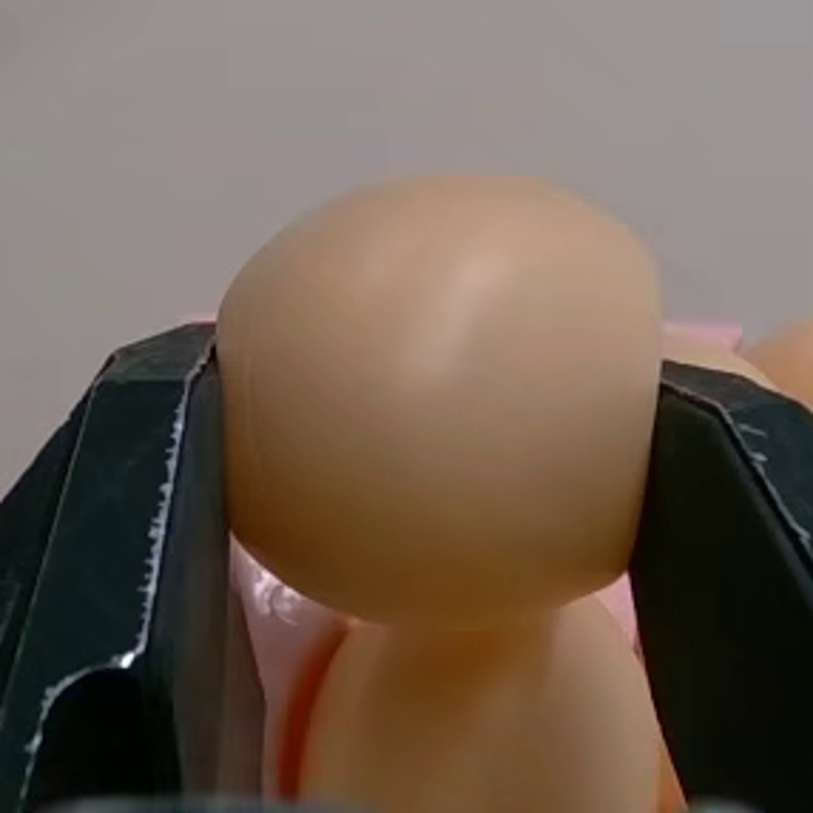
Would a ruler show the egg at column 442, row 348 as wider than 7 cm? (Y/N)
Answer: N.
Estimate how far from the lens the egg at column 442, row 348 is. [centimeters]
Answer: 8.1
